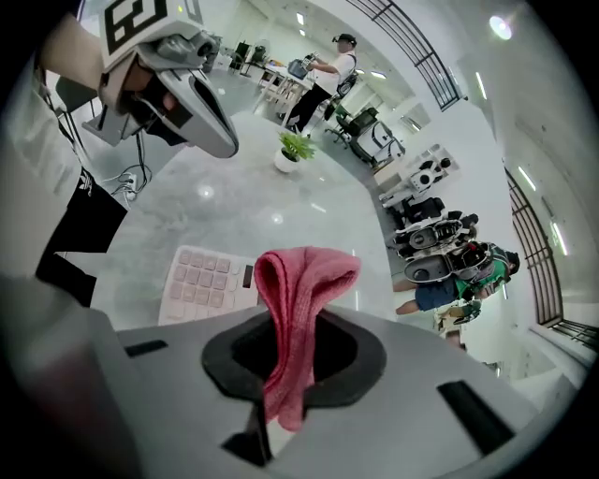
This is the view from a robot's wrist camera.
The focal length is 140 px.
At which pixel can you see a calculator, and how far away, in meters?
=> x=201, y=285, 0.147 m
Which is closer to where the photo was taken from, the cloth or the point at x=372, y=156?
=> the cloth
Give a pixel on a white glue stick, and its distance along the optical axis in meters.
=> I can't see the white glue stick here.
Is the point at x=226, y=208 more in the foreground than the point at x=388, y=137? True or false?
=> true
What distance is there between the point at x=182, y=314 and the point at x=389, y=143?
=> 4.532 m
